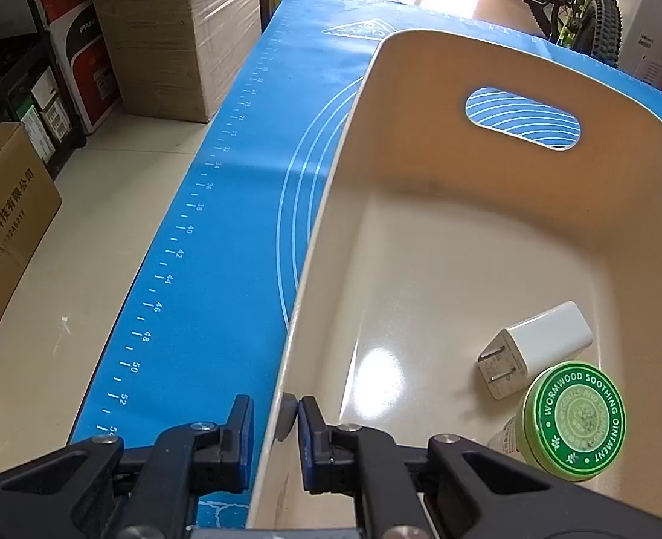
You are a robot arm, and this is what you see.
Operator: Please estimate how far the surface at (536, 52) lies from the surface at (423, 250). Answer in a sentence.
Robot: The distance separating the surface at (536, 52) and the surface at (423, 250) is roughly 36.9cm.
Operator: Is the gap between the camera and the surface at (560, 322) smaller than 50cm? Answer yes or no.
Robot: yes
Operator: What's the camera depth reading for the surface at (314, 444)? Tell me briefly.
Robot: The surface at (314, 444) appears at a camera distance of 10.3cm.
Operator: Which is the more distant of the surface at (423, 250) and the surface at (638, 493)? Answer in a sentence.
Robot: When the surface at (423, 250) and the surface at (638, 493) are compared by camera distance, the farther is the surface at (423, 250).
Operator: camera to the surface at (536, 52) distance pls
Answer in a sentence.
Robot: The surface at (536, 52) has a depth from the camera of 46.7cm.
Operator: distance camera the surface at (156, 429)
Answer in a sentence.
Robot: Relative to the camera, the surface at (156, 429) sits at a depth of 21.1cm.
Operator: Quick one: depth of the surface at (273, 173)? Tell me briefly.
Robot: The surface at (273, 173) is at a depth of 31.4cm.
